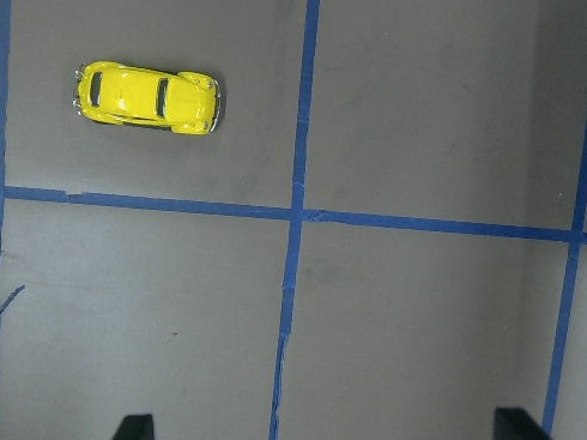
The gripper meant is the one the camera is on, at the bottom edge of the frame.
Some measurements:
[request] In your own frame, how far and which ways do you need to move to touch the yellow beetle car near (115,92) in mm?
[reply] left 137 millimetres, up 131 millimetres and forward 274 millimetres
